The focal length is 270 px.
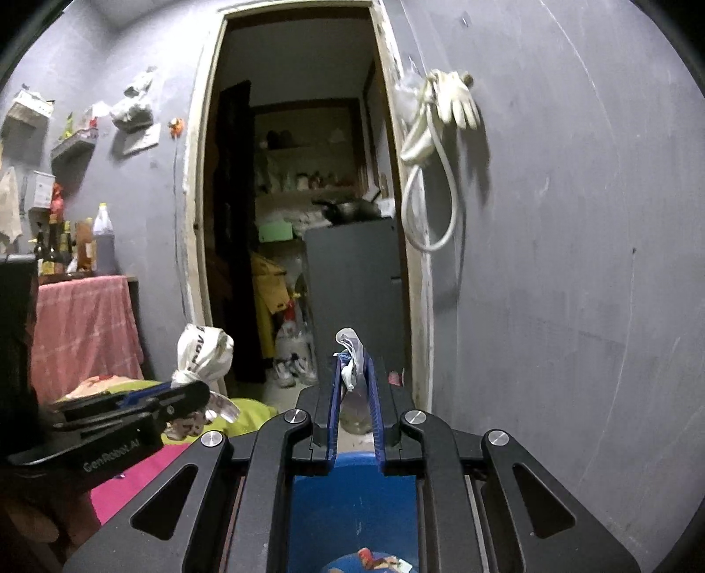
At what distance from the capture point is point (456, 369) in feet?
2.836

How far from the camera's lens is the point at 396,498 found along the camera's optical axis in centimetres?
34.4

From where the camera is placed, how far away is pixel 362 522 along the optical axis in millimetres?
362

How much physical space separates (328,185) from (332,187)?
31 mm

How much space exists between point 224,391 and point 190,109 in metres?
1.023

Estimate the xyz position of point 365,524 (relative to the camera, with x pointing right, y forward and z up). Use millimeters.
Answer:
(30, 360, -420)

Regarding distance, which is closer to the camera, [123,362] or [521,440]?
[521,440]

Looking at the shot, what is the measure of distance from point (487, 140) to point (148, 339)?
46.67 inches

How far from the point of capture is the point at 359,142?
1.924m

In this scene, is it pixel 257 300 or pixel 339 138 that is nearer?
pixel 257 300

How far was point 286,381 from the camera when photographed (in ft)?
4.985

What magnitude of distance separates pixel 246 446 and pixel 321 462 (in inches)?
0.93

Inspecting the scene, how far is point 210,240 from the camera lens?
0.852 metres

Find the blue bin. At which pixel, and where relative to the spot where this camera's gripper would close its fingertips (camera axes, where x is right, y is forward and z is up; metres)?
[352,506], offset (0.004, 0.236, -0.334)

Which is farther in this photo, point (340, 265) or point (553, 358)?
point (340, 265)

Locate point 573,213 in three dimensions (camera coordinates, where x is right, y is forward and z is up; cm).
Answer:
(38.7, 33.5, 13.8)

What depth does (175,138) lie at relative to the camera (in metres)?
0.676

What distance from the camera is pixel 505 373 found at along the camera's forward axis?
1.914ft
